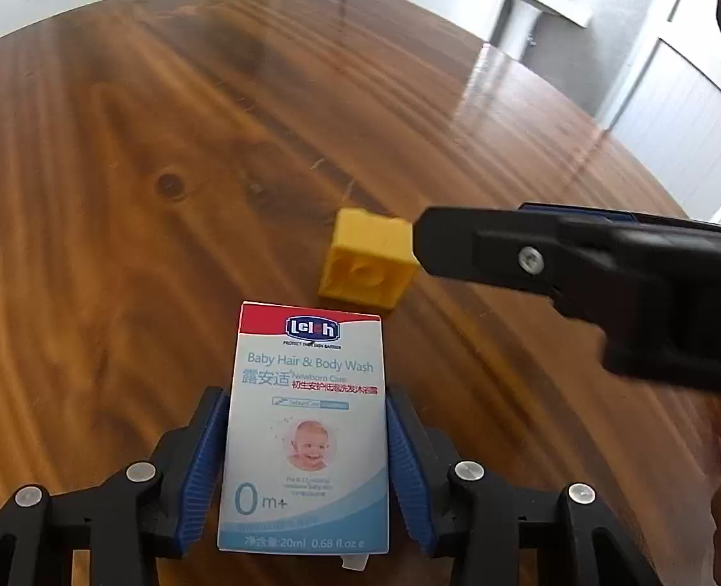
camera range to the spot at 558,332 (centimetres) = 17.5
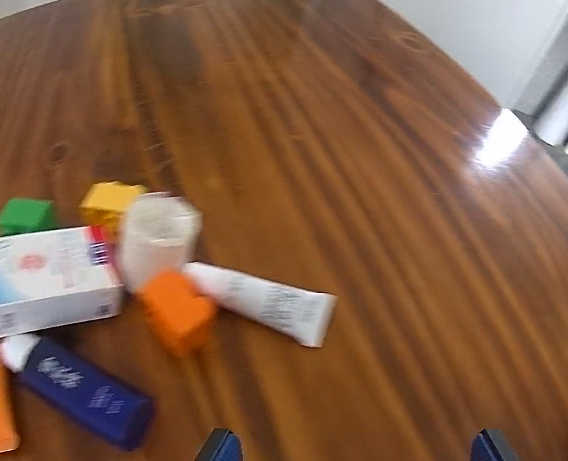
camera range to the spot at 308,195 (centimetres) = 28.4
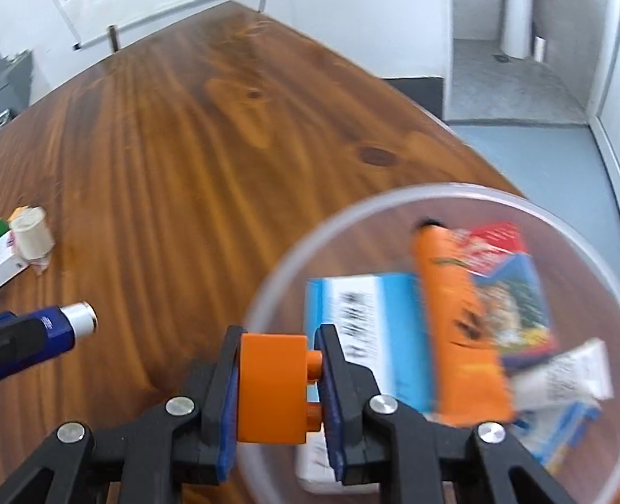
camera range to the spot at 500,126 (centimetres) = 134.4
